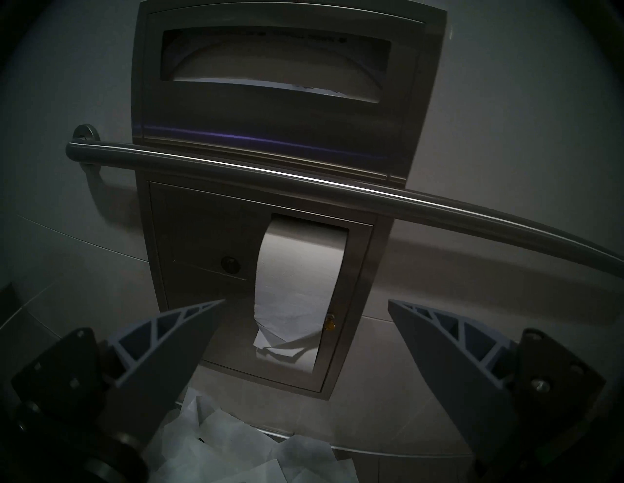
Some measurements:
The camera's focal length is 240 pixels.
how far away is the surface at (x=395, y=250) from the camera in this shot
[mm]
366 mm
Which is at less depth: the surface at (x=338, y=98) or the toilet paper roll at (x=307, y=300)?
the surface at (x=338, y=98)
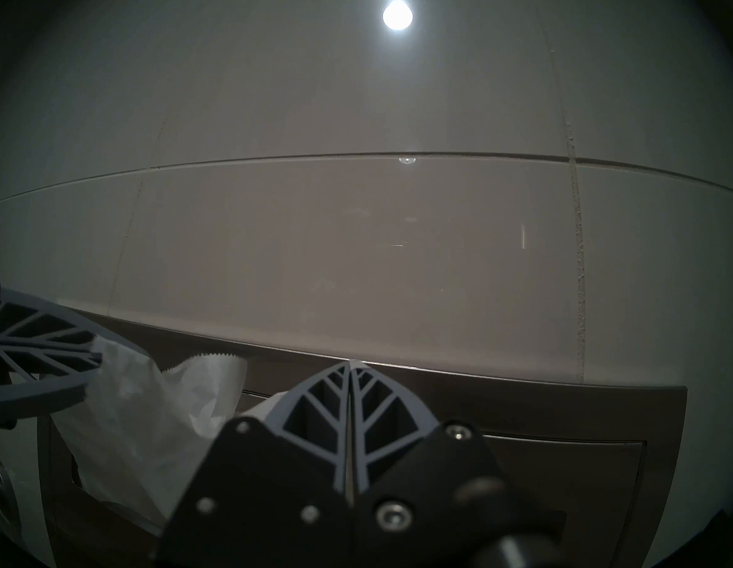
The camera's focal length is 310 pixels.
how far away is the surface at (x=218, y=552) from the camera in this shot
[mm]
39 mm
Which is at less depth: the surface at (x=573, y=346) or the surface at (x=138, y=151)?
the surface at (x=573, y=346)
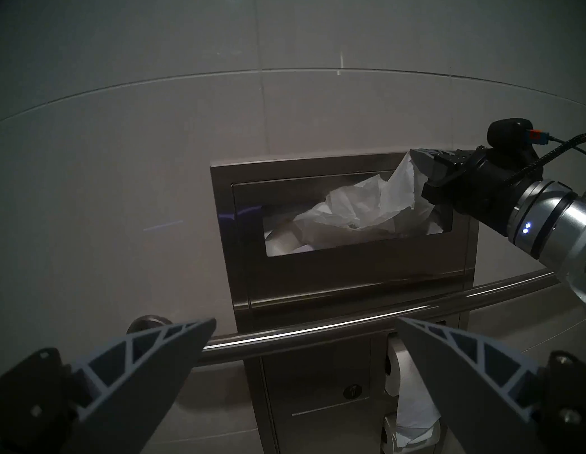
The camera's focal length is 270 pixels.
how far away is the surface at (x=216, y=122) from the camera in this shot
[mm]
361 mm
Which is at less depth: the surface at (x=298, y=396) or the surface at (x=161, y=291)?
the surface at (x=161, y=291)
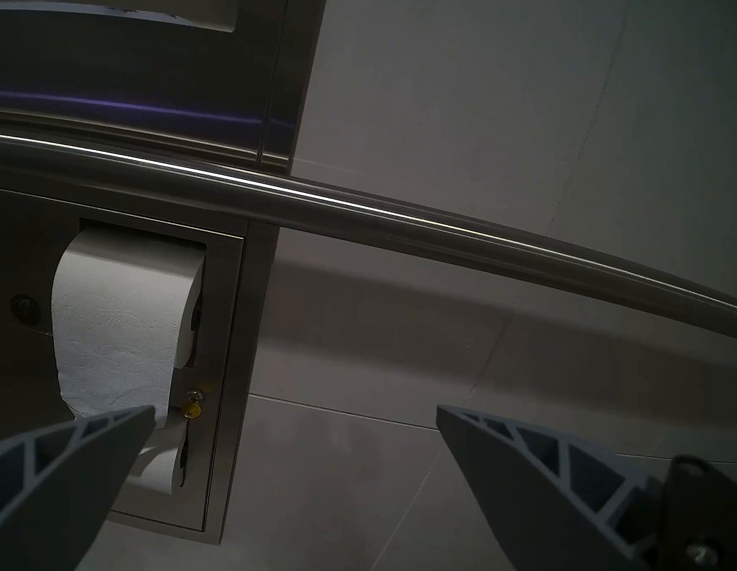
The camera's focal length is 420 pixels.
how far away is the wall at (x=293, y=406) from the camera in this shot
[mm]
449 mm
Which is at less depth: the surface at (x=521, y=325) or the surface at (x=34, y=20)?
the surface at (x=34, y=20)
